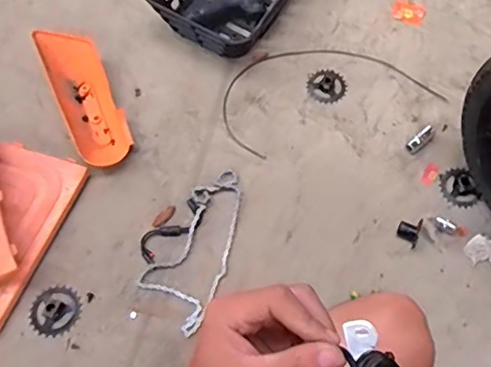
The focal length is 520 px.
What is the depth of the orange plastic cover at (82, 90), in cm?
106.4
